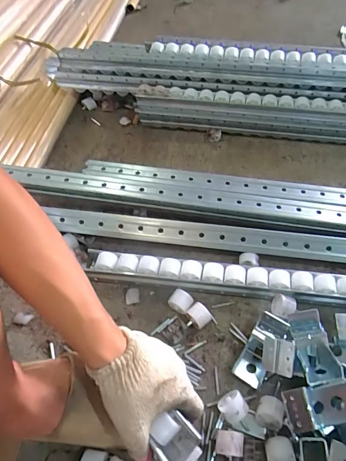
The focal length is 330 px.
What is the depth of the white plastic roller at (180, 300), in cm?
53.4
